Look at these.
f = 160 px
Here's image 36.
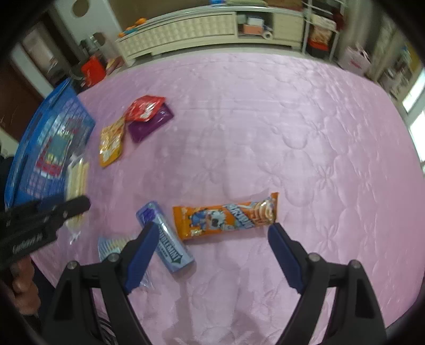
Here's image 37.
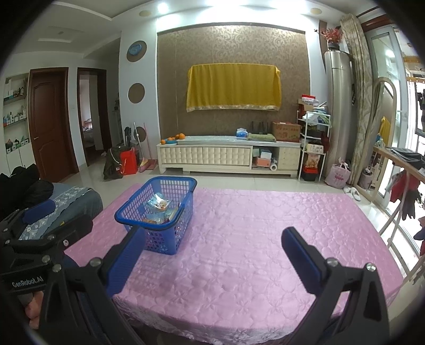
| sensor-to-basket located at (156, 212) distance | 50.3 cm |
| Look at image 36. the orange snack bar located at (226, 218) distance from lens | 15.4 cm |
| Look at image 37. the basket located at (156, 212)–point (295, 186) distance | 157.3 cm |
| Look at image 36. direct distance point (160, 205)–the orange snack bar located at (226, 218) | 8.4 cm |
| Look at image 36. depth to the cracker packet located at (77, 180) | 13.8 cm |
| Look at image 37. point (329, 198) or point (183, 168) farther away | Point (183, 168) |
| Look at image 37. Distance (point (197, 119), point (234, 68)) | 84.3 cm |
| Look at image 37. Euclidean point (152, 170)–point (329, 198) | 207.2 cm |
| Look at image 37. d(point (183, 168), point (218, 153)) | 47.1 cm |
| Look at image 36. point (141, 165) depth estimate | 21.3 cm |
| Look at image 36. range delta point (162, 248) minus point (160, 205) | -3.9 cm |
